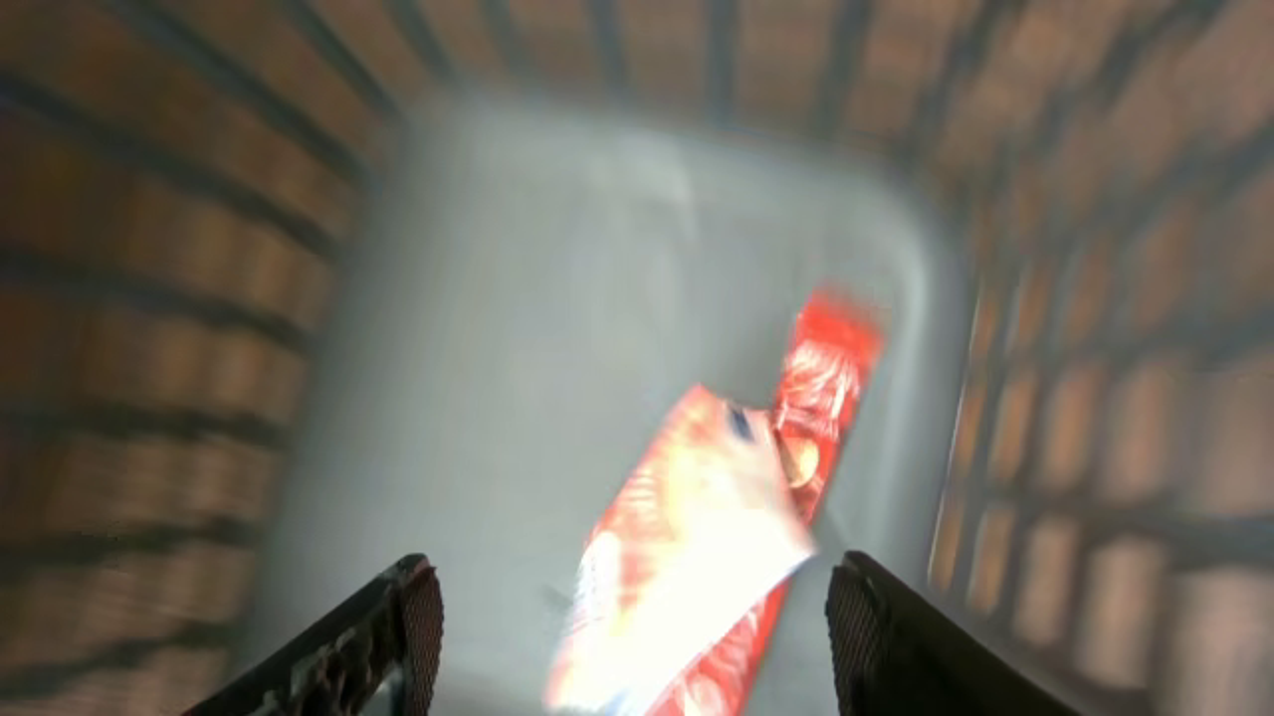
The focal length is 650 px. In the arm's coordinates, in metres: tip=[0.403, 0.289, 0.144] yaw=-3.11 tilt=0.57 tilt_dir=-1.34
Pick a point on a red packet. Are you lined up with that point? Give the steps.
Red packet: pixel (833, 349)
Spot straight below the gripper: (682, 496)
Error right in the picture ≈ 0.051 m
Error up in the picture ≈ 0.050 m
Picture right, in the arm's axes = (cos(yaw), sin(yaw)) = (cos(-3.11), sin(-3.11)) = (-1.000, -0.032)
Picture up, in the arm's axes = (-sin(yaw), cos(yaw)) = (0.032, -1.000)
Move = error right × picture right + error up × picture up = 0.051 × (-1.000, -0.032) + 0.050 × (0.032, -1.000) = (-0.049, -0.052) m
Goal = tip + move = (0.403, 0.289) + (-0.049, -0.052) = (0.354, 0.237) m
Length of the move = √((-0.049)² + (-0.052)²) = 0.071 m
Lined up (within 0.02 m)? 0.071 ≥ 0.02, so no
